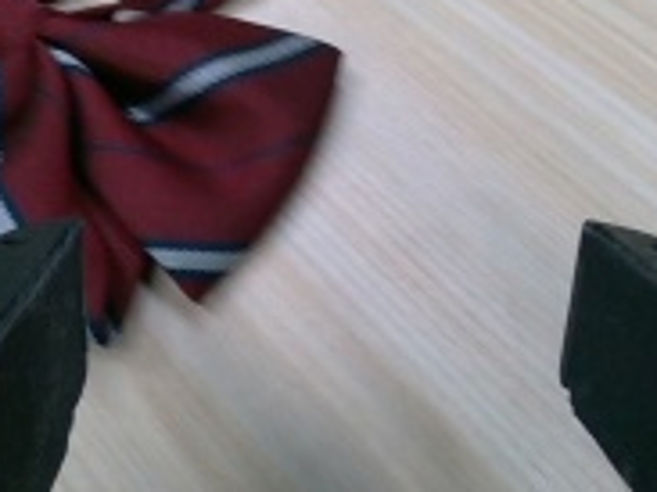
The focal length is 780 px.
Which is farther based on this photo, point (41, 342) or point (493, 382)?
point (493, 382)

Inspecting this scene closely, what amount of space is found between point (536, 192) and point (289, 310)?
0.054 m

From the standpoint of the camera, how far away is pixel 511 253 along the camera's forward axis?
152mm

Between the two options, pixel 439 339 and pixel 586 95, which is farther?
pixel 586 95

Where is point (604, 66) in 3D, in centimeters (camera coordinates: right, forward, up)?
(5.8, 16.9, 3.8)

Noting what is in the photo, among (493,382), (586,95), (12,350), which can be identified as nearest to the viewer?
(12,350)

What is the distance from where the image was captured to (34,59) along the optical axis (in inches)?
5.75

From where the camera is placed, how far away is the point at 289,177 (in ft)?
0.489

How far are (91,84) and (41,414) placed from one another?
86 mm

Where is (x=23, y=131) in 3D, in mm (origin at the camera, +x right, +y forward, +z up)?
(-58, 143, 22)

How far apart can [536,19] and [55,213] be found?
10.9 cm

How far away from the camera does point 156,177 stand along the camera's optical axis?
0.472ft

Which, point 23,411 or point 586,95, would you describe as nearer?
point 23,411

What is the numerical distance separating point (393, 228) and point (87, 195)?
59 millimetres

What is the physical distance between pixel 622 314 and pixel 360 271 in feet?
0.208

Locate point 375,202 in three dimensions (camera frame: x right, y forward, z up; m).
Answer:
(0.009, 0.153, 0.008)

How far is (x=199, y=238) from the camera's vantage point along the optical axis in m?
0.143

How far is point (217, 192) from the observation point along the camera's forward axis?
0.479 feet

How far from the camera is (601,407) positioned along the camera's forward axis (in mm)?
95

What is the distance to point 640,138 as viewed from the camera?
0.533 ft

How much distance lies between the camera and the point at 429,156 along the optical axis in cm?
15.8

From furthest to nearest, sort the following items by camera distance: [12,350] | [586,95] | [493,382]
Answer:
[586,95], [493,382], [12,350]
